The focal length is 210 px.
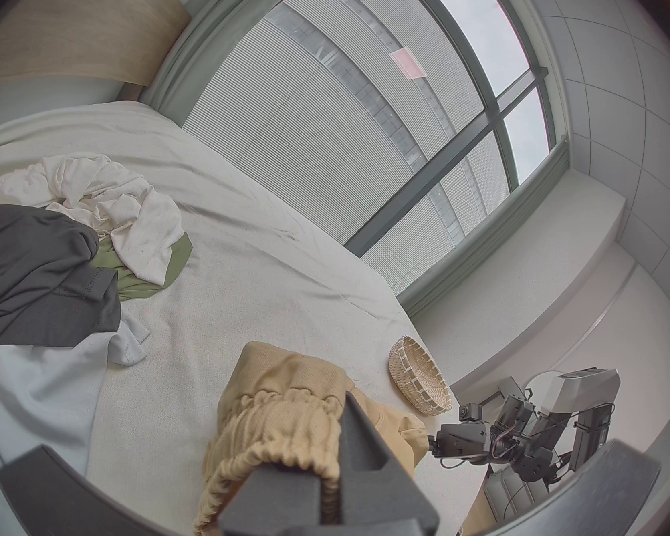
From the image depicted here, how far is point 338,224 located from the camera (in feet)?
4.813

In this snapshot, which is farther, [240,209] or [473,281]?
[473,281]

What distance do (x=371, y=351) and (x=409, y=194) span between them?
119.2 centimetres

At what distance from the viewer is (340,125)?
1085 millimetres

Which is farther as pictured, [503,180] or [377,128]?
[503,180]

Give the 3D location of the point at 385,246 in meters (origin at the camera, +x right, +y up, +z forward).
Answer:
(0.388, 0.169, 1.572)

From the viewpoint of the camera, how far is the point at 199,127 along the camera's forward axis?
0.832 meters

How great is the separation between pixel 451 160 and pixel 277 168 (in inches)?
45.80

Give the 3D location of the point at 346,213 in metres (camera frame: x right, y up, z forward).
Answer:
(0.085, 0.384, 1.441)

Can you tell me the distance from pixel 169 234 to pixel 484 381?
272.5cm

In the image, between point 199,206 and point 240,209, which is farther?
point 240,209

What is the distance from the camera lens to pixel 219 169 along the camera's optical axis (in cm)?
69.7

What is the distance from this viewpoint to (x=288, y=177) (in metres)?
1.168

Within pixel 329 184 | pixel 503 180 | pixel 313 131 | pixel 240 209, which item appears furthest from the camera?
pixel 503 180

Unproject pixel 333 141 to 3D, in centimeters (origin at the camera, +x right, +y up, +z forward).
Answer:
(0.1, 75.3, 113.2)

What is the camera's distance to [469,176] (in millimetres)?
1407

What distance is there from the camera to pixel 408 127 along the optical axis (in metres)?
1.197

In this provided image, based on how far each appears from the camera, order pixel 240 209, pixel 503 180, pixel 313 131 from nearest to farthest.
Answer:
1. pixel 240 209
2. pixel 313 131
3. pixel 503 180

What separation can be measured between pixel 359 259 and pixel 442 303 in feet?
3.515

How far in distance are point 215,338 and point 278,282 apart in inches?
9.11

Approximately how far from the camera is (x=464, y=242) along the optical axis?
1.677 meters

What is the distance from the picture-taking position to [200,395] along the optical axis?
180 millimetres

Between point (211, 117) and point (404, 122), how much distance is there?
44.80 inches
